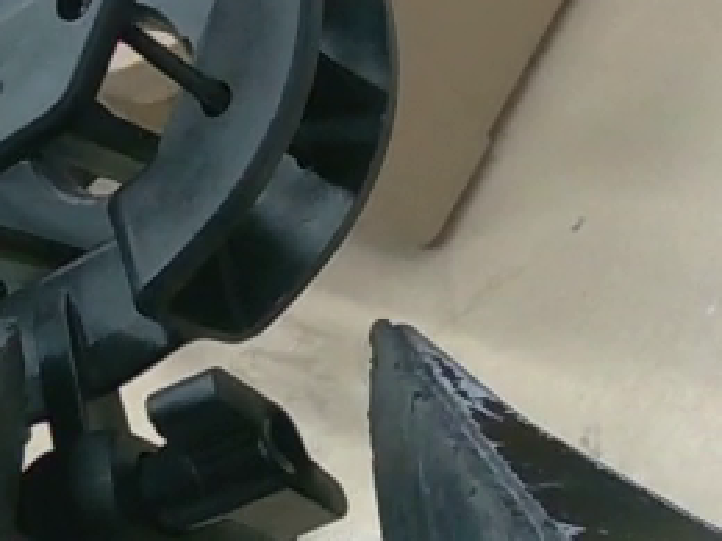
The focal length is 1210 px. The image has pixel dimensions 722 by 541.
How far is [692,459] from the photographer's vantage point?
0.404 m

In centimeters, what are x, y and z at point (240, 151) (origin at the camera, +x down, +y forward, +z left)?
(-1.4, 14.2, 1.5)

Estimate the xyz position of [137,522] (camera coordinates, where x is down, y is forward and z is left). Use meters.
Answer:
(0.031, 0.148, 0.028)

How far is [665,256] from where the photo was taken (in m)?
0.445

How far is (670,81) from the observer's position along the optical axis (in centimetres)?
48.2

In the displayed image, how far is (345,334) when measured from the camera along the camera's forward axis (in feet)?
1.642

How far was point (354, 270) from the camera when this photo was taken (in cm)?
51.5

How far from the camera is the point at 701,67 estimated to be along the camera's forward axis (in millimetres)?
478

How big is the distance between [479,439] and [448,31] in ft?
1.205

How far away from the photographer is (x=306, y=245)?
0.163 m

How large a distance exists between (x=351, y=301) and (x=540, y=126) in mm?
105

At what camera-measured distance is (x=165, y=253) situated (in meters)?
0.143

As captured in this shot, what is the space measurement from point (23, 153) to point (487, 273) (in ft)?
1.146

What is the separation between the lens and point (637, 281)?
445mm

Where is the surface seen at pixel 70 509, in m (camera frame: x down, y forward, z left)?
(0.029, 0.146, 0.036)
